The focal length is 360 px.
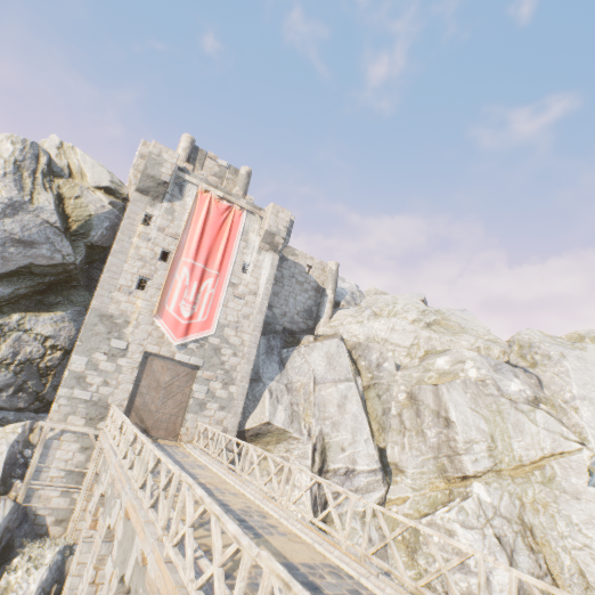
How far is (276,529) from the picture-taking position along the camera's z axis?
8562mm

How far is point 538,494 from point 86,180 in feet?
94.2

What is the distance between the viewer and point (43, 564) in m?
12.9

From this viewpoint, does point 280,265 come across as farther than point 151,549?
Yes

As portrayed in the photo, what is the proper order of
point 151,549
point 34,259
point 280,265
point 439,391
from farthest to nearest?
point 280,265 → point 439,391 → point 34,259 → point 151,549

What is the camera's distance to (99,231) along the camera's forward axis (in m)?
19.1

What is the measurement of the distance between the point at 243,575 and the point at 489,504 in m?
17.9

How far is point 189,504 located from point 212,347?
14485 mm

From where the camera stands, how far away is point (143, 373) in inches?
701

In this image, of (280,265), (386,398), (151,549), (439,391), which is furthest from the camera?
(280,265)

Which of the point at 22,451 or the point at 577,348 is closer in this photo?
the point at 22,451

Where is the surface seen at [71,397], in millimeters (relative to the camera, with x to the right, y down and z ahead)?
(-10271, 4526, 15838)

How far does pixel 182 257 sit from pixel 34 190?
7599 mm

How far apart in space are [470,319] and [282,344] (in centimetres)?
1590

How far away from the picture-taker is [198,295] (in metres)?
19.7

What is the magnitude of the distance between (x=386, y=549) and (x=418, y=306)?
17.1 m

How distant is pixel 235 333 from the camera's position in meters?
20.6

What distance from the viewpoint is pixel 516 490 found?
1778 cm

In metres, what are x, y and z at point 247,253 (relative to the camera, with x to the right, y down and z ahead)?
(-3.04, -2.62, 21.85)

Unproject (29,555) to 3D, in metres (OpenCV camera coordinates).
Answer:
(-10.28, 9.88, 13.15)

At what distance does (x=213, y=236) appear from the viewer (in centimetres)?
2060

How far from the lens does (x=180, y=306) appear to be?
18.9m

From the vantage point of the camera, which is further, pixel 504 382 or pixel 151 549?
pixel 504 382
